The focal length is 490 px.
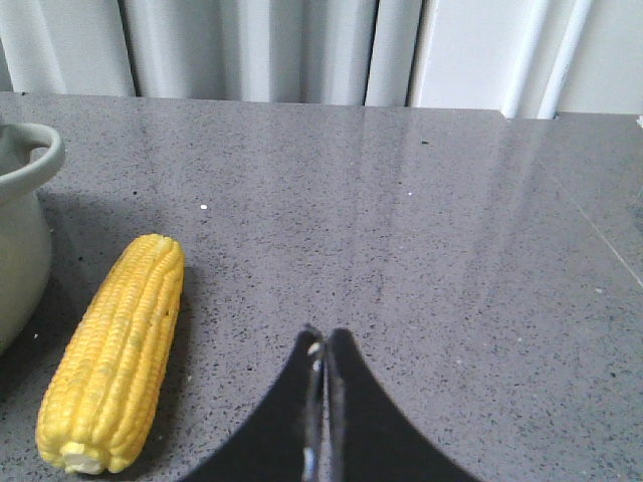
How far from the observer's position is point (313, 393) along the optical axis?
84 millimetres

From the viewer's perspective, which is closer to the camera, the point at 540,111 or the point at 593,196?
the point at 593,196

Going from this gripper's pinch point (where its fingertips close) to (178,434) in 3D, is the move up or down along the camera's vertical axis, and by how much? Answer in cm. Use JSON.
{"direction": "down", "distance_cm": 7.6}

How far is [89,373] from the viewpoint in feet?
0.766

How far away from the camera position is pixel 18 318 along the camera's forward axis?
27.1 cm

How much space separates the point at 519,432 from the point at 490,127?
1.408 feet

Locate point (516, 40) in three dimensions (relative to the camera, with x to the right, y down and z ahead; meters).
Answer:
(0.239, -0.237, 0.619)

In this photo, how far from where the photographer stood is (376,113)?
633 millimetres

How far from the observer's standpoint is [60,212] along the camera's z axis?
419mm

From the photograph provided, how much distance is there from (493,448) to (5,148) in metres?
0.300

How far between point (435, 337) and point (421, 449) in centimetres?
26.9

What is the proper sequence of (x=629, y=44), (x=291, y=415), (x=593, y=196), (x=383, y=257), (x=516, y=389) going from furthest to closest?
(x=629, y=44) > (x=593, y=196) > (x=383, y=257) > (x=516, y=389) > (x=291, y=415)

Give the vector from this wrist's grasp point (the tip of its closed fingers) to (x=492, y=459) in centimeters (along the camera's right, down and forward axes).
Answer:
(8.7, 8.8, 14.3)

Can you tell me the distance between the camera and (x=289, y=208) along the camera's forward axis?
0.444 meters

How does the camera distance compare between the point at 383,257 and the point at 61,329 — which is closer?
the point at 61,329

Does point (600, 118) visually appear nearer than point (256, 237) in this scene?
No

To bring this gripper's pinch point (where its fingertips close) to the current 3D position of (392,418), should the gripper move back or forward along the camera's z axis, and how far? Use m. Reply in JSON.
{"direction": "back", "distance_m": 0.041}

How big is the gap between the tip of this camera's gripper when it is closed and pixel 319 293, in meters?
0.238

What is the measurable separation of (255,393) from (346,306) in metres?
0.091

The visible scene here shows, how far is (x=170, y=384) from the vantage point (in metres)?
0.287

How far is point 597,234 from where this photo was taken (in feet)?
1.431

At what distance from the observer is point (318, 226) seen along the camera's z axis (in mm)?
423

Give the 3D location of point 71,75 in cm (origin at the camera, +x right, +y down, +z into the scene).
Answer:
(-31.7, -19.3, 62.0)

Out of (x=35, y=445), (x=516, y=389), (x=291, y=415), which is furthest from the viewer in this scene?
(x=516, y=389)

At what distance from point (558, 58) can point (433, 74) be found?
5.93 inches

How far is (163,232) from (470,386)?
26.2cm

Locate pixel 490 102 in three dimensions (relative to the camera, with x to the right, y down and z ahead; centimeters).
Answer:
(22.1, -17.1, 66.2)
